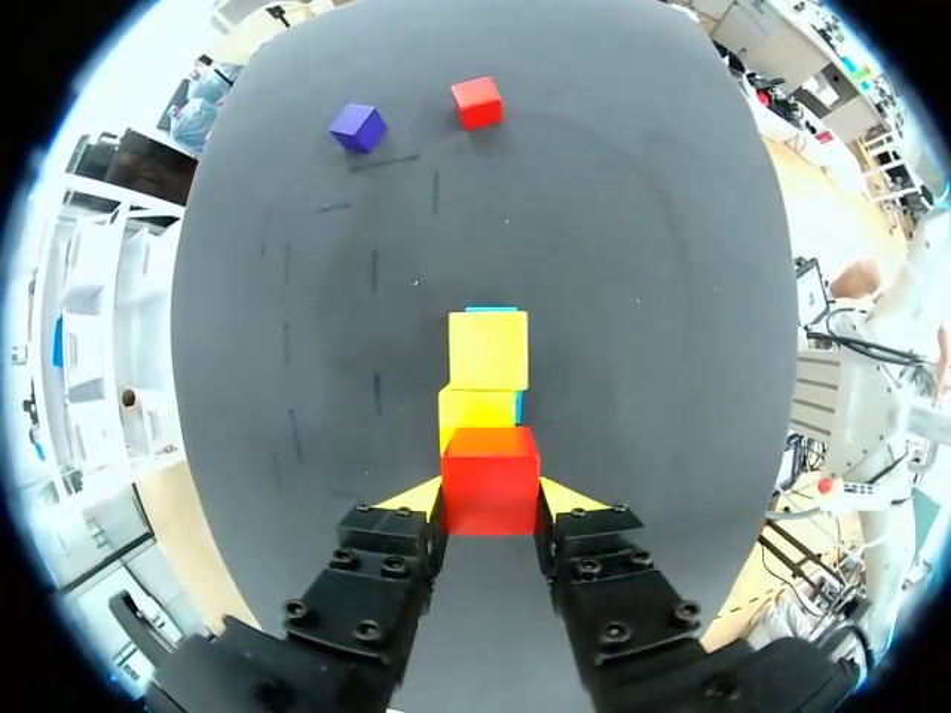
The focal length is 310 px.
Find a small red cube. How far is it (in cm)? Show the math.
Location: (491, 477)
Opposite edges: (443, 480), (540, 480)
Apparent size = 540 - 443 = 97 px
Actual size ≈ 3.1 cm
Depth = focal length · actual size / apparent size = 310 · 3.1 / 97 = 9.9 cm
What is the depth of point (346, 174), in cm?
20.2
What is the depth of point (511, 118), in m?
0.193
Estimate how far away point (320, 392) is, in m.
0.218
